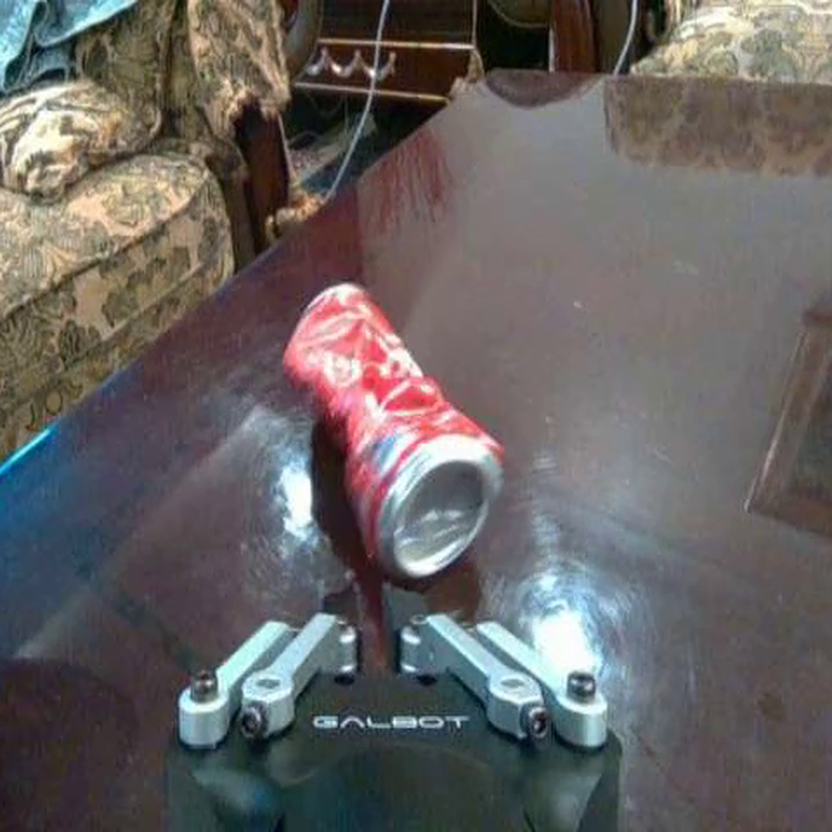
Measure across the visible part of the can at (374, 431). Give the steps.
Actual span ≈ 12.6 cm
Endpoints: (292, 338), (471, 543)
Span in the image = √((471 - 292)² + (543 - 338)²) = 272 px
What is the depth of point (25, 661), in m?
0.253
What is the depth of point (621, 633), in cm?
22.6
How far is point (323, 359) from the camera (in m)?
0.286
